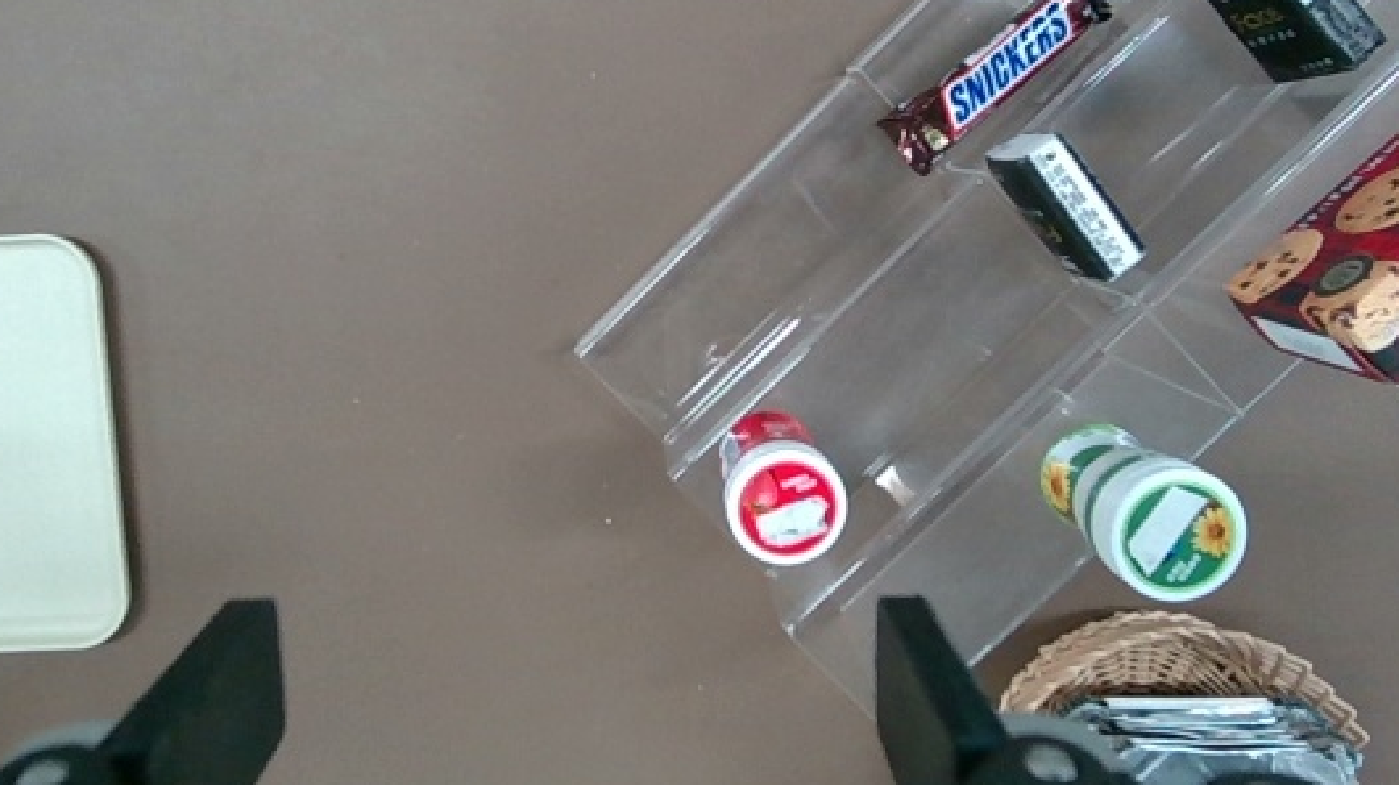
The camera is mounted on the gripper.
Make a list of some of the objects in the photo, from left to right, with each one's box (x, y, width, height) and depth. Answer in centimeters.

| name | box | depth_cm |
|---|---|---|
| white red bottle | [719, 408, 129, 158] | 43.0 |
| small black box | [985, 134, 161, 148] | 45.9 |
| white green bottle | [1041, 424, 208, 179] | 39.4 |

